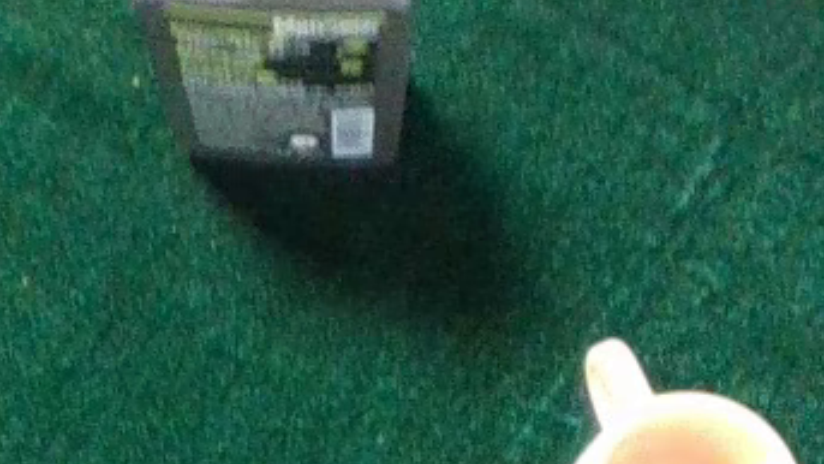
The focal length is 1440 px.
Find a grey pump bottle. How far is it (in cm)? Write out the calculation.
Position in the image: (275, 6)
Opposite edges: (145, 24), (409, 24)
Size in pixels = 409 - 145 = 264 px
Actual size ≈ 6.1 cm
Depth = focal length · actual size / size in pixels = 1440 · 6.1 / 264 = 33.3 cm
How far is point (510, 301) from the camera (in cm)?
41.2
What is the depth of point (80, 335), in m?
0.409
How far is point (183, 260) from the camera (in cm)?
41.3
